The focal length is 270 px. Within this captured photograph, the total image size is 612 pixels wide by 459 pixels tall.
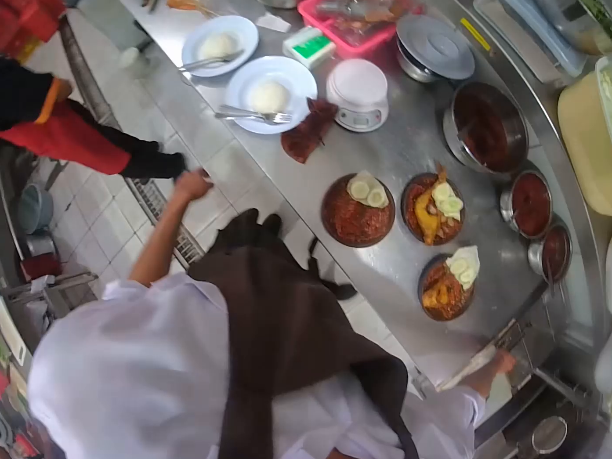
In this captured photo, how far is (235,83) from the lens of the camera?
24.87 inches

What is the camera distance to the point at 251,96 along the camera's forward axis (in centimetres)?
62.9

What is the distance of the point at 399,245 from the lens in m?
0.667

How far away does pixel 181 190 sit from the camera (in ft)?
1.607

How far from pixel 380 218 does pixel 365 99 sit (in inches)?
11.94

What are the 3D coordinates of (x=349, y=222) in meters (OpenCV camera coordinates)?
(0.105, -0.016, 0.652)

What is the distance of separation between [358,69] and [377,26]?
135 mm

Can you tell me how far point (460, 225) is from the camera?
64.3cm

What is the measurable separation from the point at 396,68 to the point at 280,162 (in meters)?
0.443

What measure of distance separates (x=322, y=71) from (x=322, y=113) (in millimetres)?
192

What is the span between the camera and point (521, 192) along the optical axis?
569 mm

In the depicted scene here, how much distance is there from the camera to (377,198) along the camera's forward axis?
625 millimetres

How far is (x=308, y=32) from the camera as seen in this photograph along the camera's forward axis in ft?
1.855

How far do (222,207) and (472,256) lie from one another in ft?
4.339

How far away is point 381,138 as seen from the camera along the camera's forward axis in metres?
0.659

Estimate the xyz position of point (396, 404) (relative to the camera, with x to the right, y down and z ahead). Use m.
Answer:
(0.085, 0.164, 0.206)

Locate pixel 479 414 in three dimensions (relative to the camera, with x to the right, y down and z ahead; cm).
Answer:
(31.0, 32.4, 32.1)
